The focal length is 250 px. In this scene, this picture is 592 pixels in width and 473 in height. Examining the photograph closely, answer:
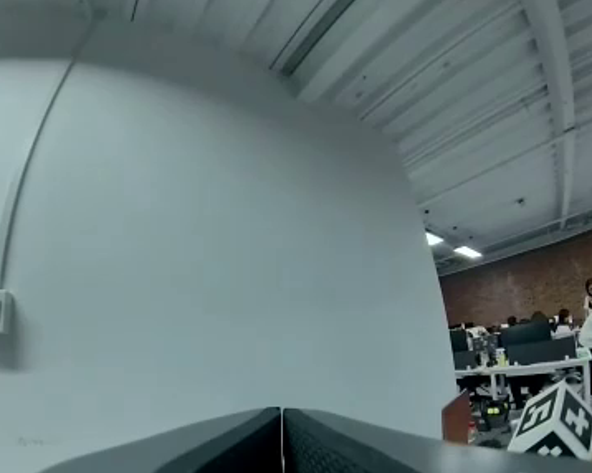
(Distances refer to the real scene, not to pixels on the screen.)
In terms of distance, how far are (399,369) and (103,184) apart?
132.6 cm

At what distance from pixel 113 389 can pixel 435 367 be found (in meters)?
1.549

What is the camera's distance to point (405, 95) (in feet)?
5.403

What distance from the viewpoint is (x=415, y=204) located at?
1.832 m

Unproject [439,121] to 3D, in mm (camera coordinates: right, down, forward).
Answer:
(1154, -973, 1896)

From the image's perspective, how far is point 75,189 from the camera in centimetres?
52.2

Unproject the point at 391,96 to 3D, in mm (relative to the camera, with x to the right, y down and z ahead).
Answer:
(655, -989, 1656)

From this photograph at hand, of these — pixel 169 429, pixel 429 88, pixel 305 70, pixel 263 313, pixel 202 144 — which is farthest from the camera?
pixel 429 88

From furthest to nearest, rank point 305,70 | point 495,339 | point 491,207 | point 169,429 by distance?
1. point 491,207
2. point 495,339
3. point 305,70
4. point 169,429

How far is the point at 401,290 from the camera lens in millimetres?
1242

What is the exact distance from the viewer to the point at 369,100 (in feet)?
5.484

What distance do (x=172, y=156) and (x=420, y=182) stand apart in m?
2.719

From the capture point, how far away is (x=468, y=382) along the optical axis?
3114 millimetres

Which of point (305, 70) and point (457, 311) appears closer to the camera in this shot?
point (305, 70)

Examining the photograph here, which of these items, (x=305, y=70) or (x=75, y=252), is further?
(x=305, y=70)

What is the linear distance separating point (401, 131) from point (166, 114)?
1.821m

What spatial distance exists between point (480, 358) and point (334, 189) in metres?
3.673

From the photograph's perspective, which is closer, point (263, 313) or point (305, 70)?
point (263, 313)

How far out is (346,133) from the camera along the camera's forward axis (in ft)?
5.026

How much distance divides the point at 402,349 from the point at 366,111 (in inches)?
62.76

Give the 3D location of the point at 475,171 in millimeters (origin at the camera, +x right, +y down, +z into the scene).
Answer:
(2017, -810, 2571)

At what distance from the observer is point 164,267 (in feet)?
1.937

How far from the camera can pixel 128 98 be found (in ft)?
2.359
